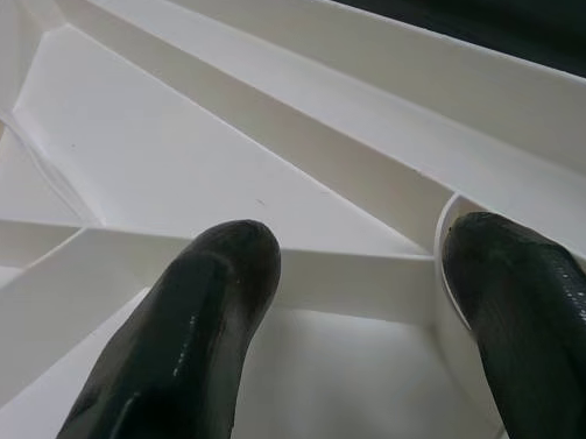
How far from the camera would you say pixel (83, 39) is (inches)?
About 11.5 in.

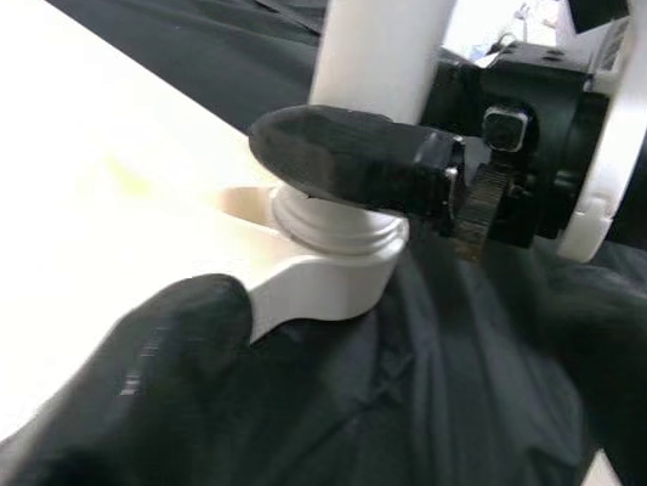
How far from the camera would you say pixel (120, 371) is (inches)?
About 2.5 in.

